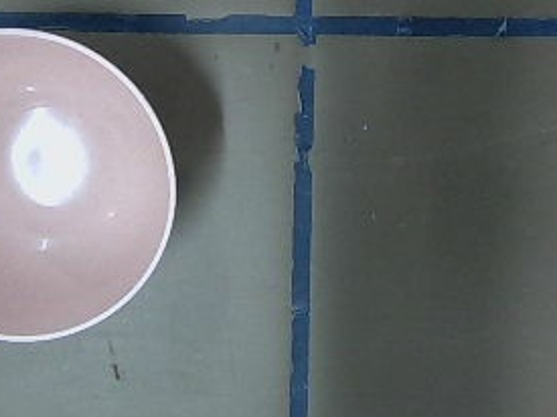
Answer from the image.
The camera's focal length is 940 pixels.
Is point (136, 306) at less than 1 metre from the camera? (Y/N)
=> Y.
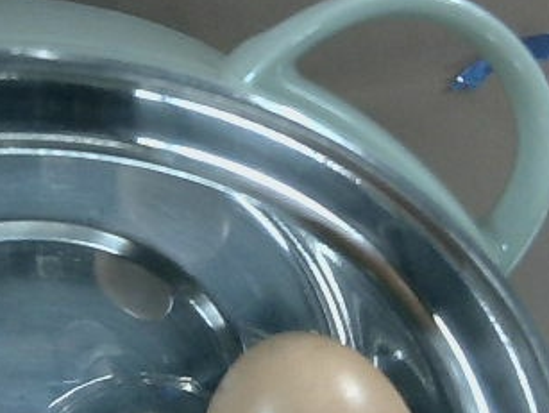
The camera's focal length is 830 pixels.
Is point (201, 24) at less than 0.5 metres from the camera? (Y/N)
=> Y.
